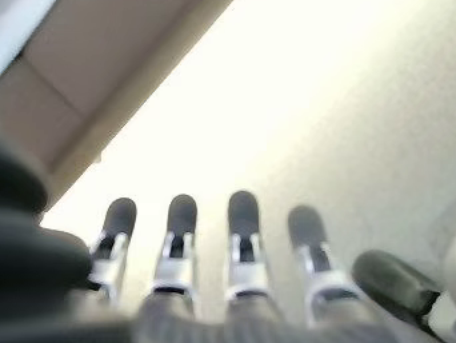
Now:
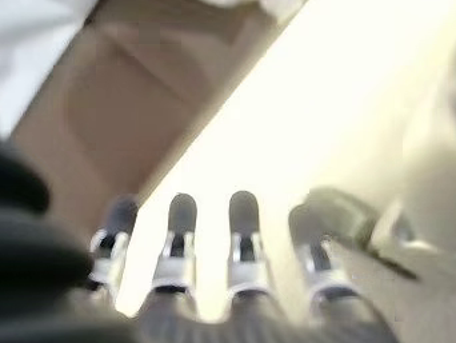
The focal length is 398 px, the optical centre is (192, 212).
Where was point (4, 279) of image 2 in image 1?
on the gripper
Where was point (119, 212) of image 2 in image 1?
on the gripper
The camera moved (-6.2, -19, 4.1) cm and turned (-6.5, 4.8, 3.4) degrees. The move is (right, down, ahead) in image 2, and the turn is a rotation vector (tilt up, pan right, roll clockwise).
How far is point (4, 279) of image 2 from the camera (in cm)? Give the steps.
Match in image 1: it moves with the camera, so can't triangulate
Estimated depth ≈ 6.0 cm
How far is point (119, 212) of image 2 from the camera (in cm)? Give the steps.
Match in image 1: it moves with the camera, so can't triangulate
Estimated depth ≈ 13.0 cm
